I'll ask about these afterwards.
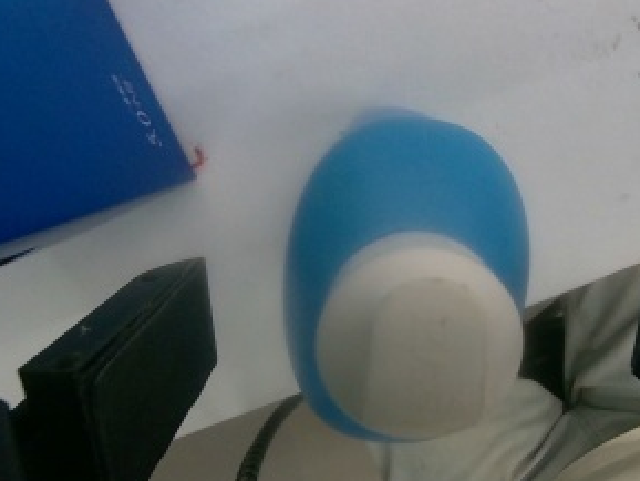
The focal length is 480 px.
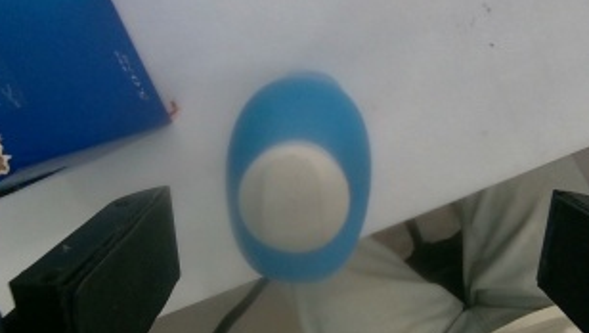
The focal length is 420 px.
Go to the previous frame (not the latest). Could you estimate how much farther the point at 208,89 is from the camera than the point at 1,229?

0.117 m

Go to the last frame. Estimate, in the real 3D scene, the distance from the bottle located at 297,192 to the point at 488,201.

0.417 m

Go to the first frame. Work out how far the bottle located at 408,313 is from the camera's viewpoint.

0.065 m

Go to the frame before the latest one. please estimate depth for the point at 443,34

0.232 m

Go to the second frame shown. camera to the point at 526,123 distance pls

0.297 m

